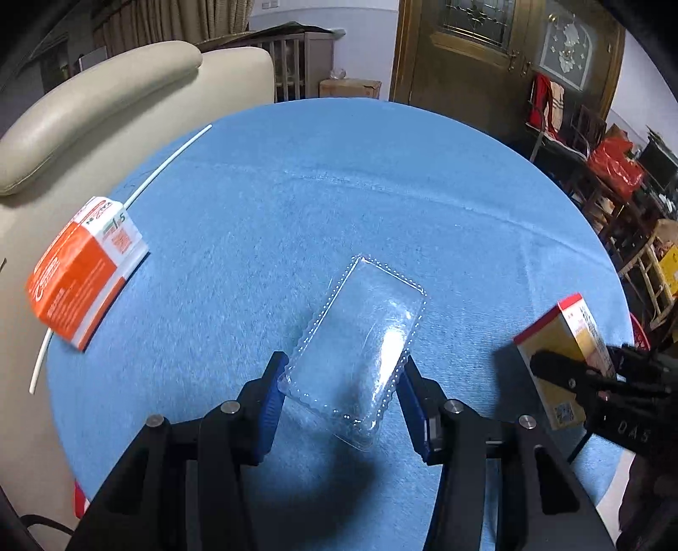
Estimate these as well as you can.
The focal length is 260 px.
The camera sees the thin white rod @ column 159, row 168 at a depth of 32 cm.
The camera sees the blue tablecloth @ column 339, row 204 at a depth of 26 cm.
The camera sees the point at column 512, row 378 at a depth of 16 cm.
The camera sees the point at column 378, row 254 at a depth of 22 cm.
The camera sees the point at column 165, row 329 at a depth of 17 cm.
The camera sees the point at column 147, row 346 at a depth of 16 cm.
